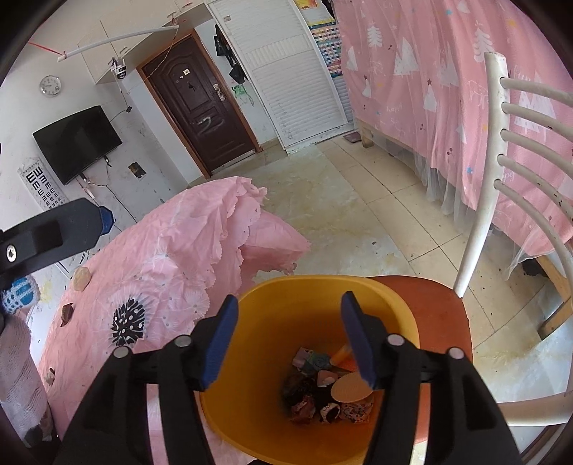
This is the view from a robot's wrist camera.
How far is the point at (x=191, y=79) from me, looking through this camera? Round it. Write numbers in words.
seventy-nine inches
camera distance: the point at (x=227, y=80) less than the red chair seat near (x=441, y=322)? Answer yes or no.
no
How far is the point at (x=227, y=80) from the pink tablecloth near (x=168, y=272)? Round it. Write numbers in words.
one hundred thirteen inches
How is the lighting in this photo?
Fairly bright and even
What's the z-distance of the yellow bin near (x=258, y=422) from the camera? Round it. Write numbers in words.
nine inches
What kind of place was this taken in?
Indoors, in a room with a tiled floor
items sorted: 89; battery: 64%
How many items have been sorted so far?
89 items
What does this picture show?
A wrist or hand-held camera looks past dark gripper fingers at a yellow-orange tub with a few small items in it, beside a table with a pink cover in a tiled room.
